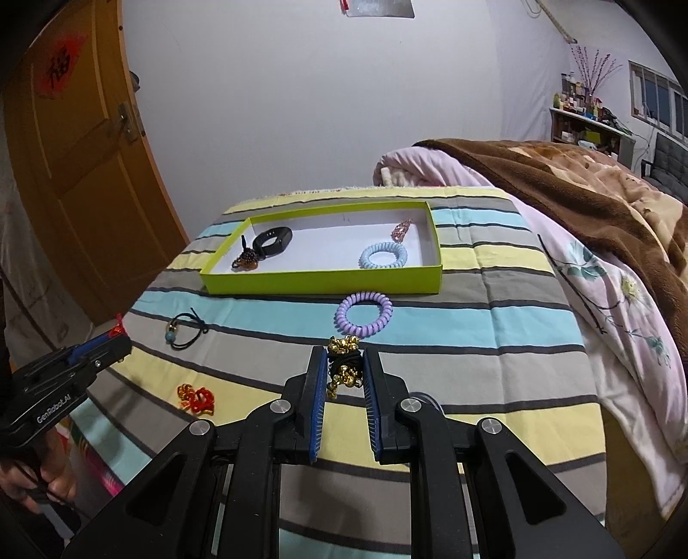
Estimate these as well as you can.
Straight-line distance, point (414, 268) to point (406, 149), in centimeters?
60.3 cm or so.
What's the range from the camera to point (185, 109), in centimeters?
89.1 cm from the camera.
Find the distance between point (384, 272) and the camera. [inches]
Around 9.4 in.
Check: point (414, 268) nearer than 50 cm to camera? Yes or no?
Yes
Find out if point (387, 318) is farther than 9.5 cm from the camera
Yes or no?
Yes
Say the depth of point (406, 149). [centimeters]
Approximately 67.7 cm.
